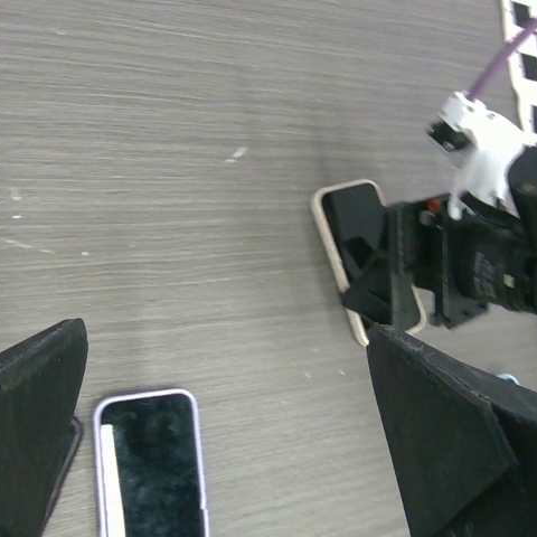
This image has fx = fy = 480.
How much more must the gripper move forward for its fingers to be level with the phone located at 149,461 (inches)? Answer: 1.4 inches.
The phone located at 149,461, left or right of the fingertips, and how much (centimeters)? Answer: 5.8 centimeters to the left.
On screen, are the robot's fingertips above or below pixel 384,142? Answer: Below.
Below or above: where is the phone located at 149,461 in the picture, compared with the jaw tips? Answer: Below.
